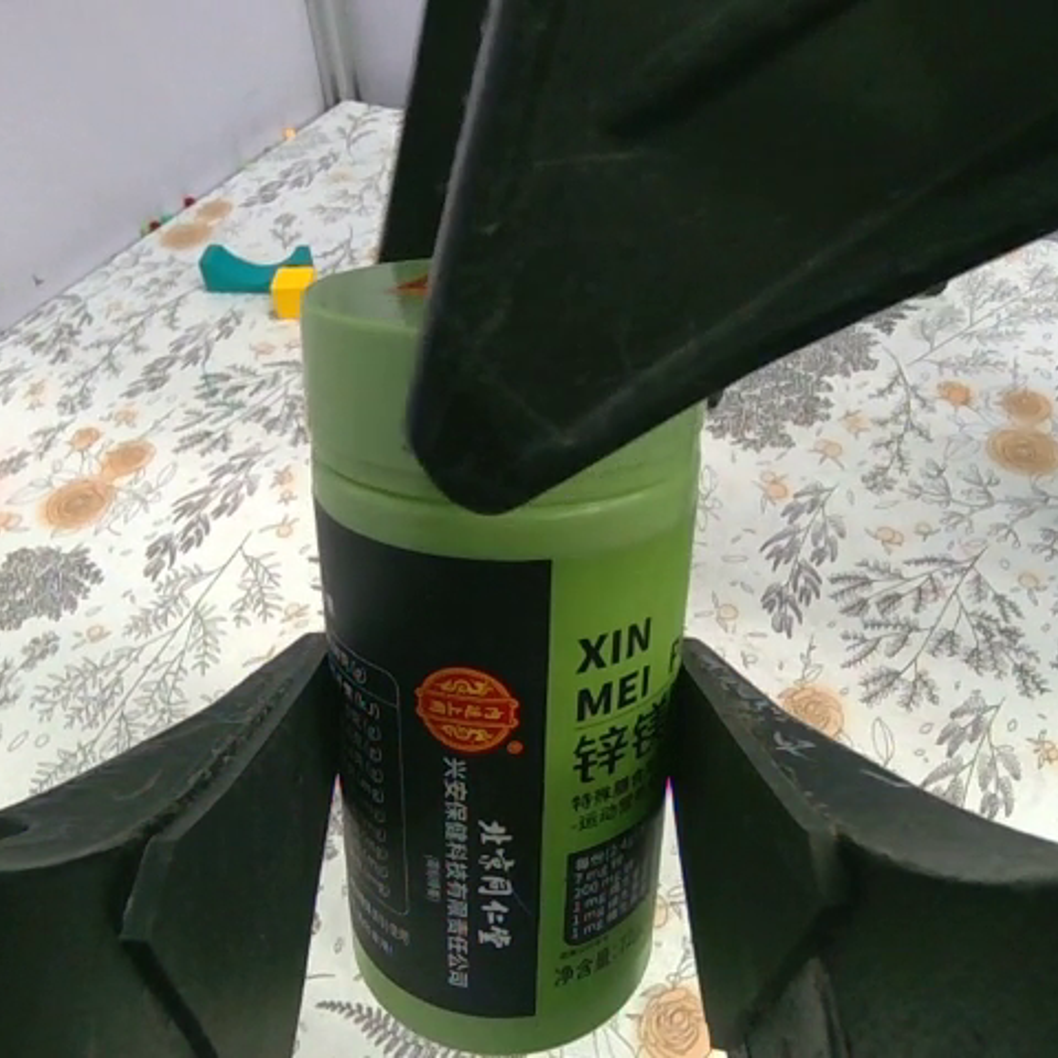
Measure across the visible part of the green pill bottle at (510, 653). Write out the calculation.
Physical size ≈ 4.4 cm
Opposite edges: (334, 668), (677, 640)
Apparent size = √((677 - 334)² + (668 - 640)²) = 344 px
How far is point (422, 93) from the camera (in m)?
0.153
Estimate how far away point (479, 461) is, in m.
0.084
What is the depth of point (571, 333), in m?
0.079
